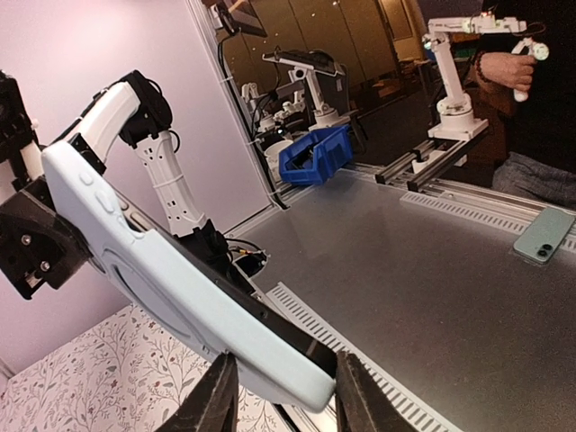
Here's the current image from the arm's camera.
**Question:** The spot at 420,342 is it farther from camera than the spot at 390,13? Reply YES or NO.
**Answer:** NO

**Question:** In this picture, how far from the camera is the spot at 401,114?
**Answer:** Estimated at 373.2 cm.

**Question:** What's the depth to the spot at 79,371?
**Answer:** Around 51.9 cm.

